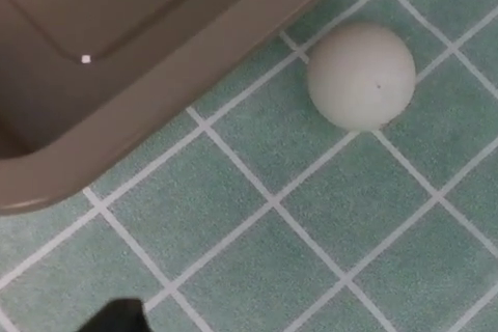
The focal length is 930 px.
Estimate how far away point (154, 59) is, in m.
0.353
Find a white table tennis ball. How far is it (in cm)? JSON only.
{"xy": [360, 59], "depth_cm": 32.6}
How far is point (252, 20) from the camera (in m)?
0.268
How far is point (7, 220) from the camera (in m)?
0.328
